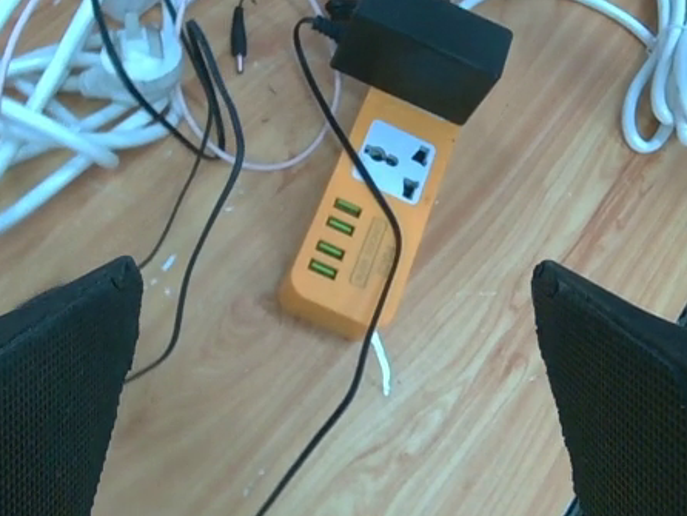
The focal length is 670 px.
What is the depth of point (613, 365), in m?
0.104
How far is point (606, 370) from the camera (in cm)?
10.7
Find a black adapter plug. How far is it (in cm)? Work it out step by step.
Pixel: (421, 50)
Endpoints: (350, 15), (494, 81)
Apparent size = √((494 − 350)² + (81 − 15)²) = 158 px
Physical size ≈ 7.0 cm
Distance = focal length × physical size ÷ apparent size = 670 × 7.0 ÷ 158 = 29.7 cm
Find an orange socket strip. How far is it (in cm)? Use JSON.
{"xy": [330, 290], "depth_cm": 28.5}
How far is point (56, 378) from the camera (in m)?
0.105
